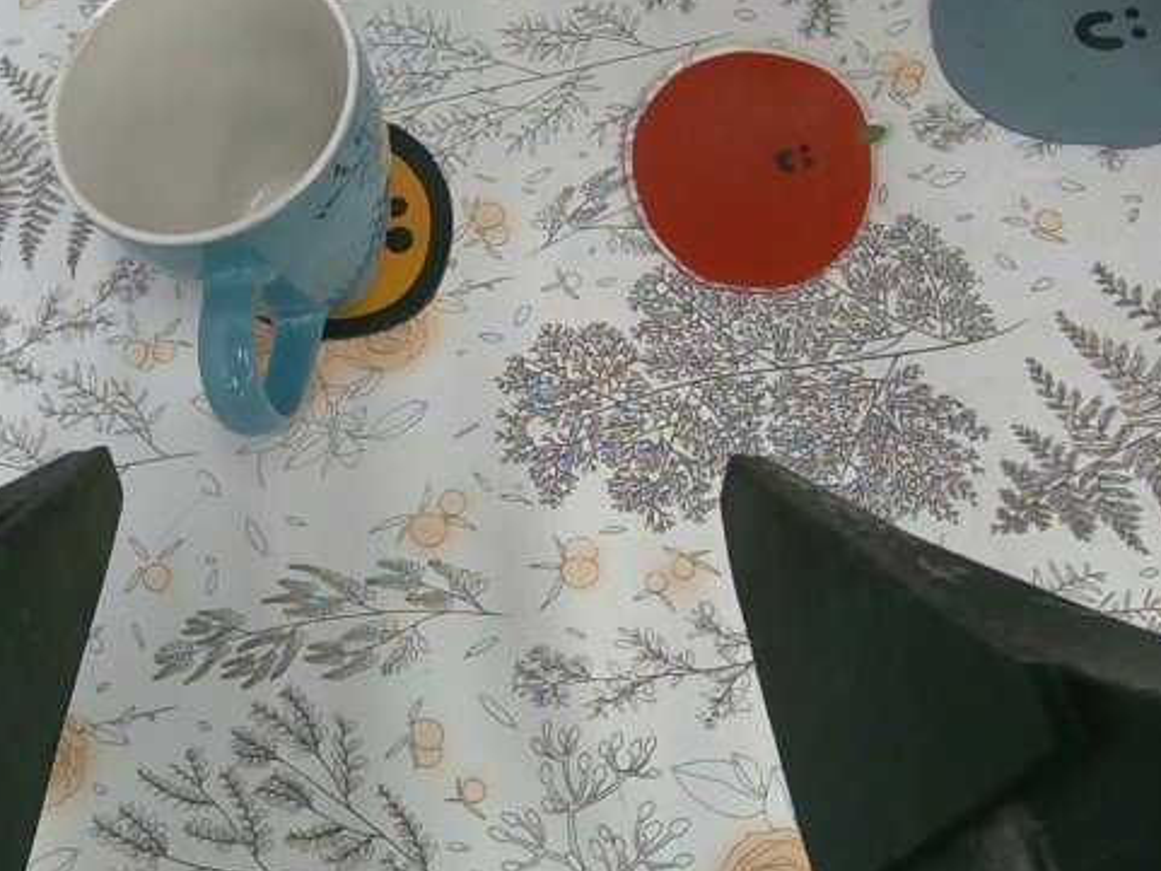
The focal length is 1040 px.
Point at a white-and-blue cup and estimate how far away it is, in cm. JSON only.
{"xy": [218, 143], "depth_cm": 31.8}
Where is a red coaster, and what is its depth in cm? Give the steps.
Position in the image: (754, 162)
Edges: (633, 170), (872, 170)
Apparent span = 872 − 633 = 239 px
Physical span ≈ 7.6 cm
Depth = focal length × physical span / apparent span = 1040 × 7.6 / 239 = 33.1 cm
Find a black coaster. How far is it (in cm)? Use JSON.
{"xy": [409, 232], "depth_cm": 35.3}
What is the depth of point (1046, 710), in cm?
7.2
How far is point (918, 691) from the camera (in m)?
0.091
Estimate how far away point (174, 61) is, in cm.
28.8
